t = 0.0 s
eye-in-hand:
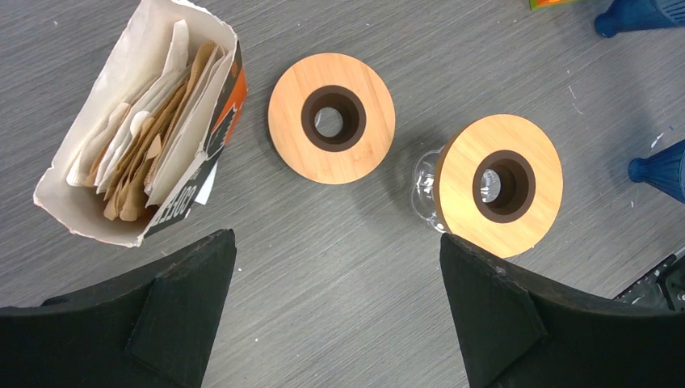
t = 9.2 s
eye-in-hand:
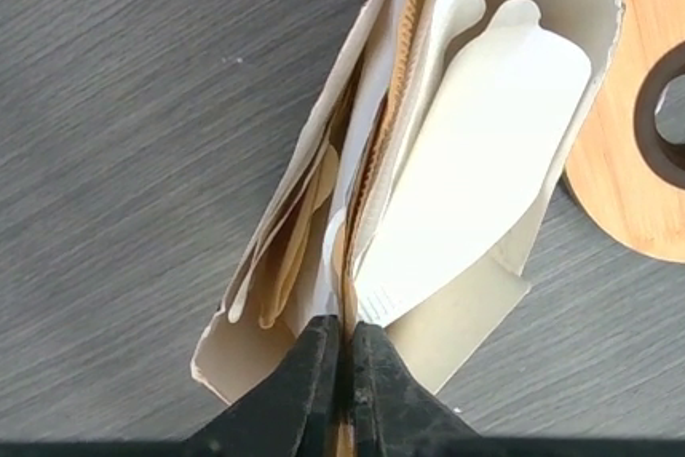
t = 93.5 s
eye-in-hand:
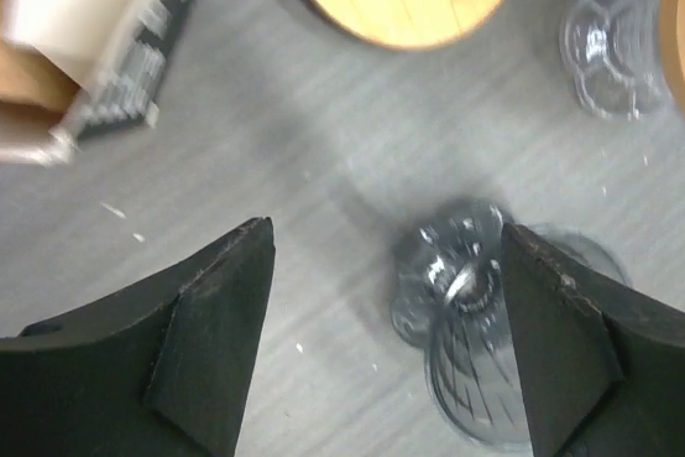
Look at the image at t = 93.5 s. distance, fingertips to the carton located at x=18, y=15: 10.8 centimeters.
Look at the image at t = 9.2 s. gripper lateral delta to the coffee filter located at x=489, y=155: Right 3.0 centimeters.
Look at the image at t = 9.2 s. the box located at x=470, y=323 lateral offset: Right 3.1 centimeters.
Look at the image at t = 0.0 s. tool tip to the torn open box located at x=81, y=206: 15.7 centimeters.
